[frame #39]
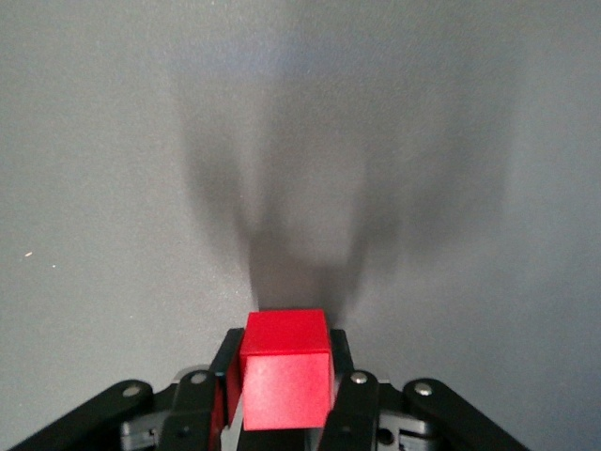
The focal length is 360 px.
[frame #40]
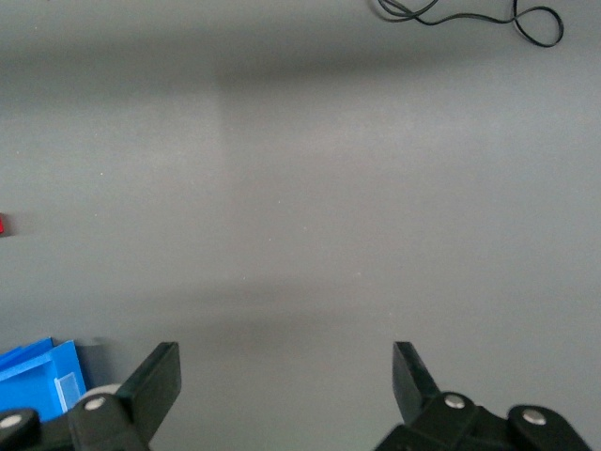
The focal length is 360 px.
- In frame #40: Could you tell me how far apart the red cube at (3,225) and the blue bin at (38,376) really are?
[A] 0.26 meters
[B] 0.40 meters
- A
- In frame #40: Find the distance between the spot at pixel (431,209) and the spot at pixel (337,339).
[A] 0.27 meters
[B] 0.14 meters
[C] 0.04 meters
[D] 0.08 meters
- A
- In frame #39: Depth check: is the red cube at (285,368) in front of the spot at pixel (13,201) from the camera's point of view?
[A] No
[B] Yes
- B
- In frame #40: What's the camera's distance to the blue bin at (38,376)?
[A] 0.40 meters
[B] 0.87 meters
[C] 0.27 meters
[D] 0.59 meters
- D
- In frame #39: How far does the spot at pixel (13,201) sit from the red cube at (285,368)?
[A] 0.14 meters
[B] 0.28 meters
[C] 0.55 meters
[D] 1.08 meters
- A
